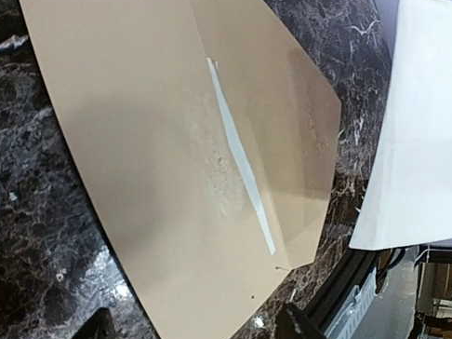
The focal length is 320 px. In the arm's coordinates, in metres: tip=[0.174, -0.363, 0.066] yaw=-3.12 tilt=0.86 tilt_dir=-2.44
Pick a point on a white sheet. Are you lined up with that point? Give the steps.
White sheet: at (432, 183)
Where the gripper would land if lowered vertically: (116, 282)
Gap right in the picture ≈ 0.101 m
Gap up in the picture ≈ 0.039 m
Picture right, in the arm's axes = (cos(yaw), sin(yaw)) = (cos(-3.12), sin(-3.12)) = (-1.000, -0.022)
Picture up, in the arm's axes = (-sin(yaw), cos(yaw)) = (0.022, -1.000)
Move = gap right × picture right + gap up × picture up = 0.101 × (-1.000, -0.022) + 0.039 × (0.022, -1.000) = (-0.100, -0.041) m
New position = tip + move = (0.174, -0.363) + (-0.100, -0.041) = (0.074, -0.404) m
Length of the move = √((-0.100)² + (-0.041)²) = 0.108 m
Lined up (within 0.02 m)? 0.108 ≥ 0.02, so no
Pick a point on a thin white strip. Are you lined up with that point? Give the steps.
Thin white strip: at (237, 150)
Where the gripper would land if lowered vertically: (116, 282)
Gap right in the picture ≈ 0.075 m
Gap up in the picture ≈ 0.061 m
Picture right, in the arm's axes = (cos(yaw), sin(yaw)) = (cos(-3.12), sin(-3.12)) = (-1.000, -0.022)
Picture up, in the arm's axes = (-sin(yaw), cos(yaw)) = (0.022, -1.000)
Move = gap right × picture right + gap up × picture up = 0.075 × (-1.000, -0.022) + 0.061 × (0.022, -1.000) = (-0.074, -0.063) m
New position = tip + move = (0.174, -0.363) + (-0.074, -0.063) = (0.100, -0.426) m
Length of the move = √((-0.074)² + (-0.063)²) = 0.097 m
Lined up (within 0.02 m)? 0.097 ≥ 0.02, so no
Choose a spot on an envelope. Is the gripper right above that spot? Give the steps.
Envelope: at (198, 115)
Where the gripper would land if lowered vertically: (116, 282)
Gap right in the picture ≈ 0.046 m
Gap up in the picture ≈ 0.078 m
Picture right, in the arm's axes = (cos(yaw), sin(yaw)) = (cos(-3.12), sin(-3.12)) = (-1.000, -0.022)
Picture up, in the arm's axes = (-sin(yaw), cos(yaw)) = (0.022, -1.000)
Move = gap right × picture right + gap up × picture up = 0.046 × (-1.000, -0.022) + 0.078 × (0.022, -1.000) = (-0.044, -0.079) m
New position = tip + move = (0.174, -0.363) + (-0.044, -0.079) = (0.130, -0.442) m
Length of the move = √((-0.044)² + (-0.079)²) = 0.090 m
Lined up (within 0.02 m)? 0.090 ≥ 0.02, so no
